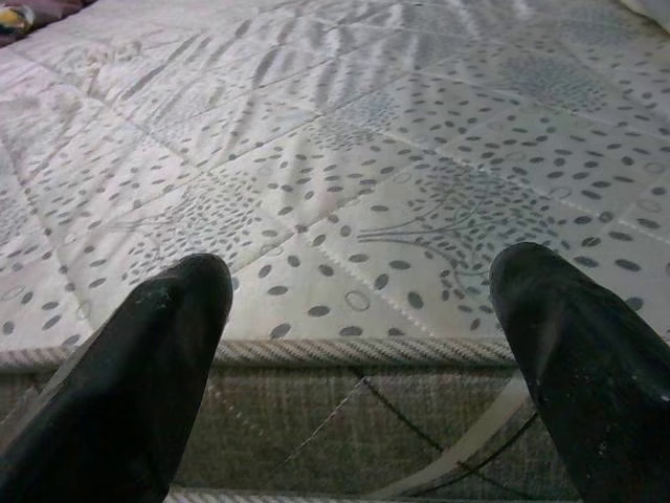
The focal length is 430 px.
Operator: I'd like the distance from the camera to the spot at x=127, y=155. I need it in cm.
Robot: 32.5 centimeters
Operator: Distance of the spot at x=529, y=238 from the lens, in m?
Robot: 0.189 meters
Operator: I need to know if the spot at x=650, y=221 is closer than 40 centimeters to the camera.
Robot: Yes
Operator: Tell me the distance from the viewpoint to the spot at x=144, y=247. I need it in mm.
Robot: 228 millimeters
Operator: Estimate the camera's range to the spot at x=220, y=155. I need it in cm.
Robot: 29.6 centimeters
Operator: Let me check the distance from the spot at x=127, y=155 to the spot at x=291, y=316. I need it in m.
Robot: 0.229 meters
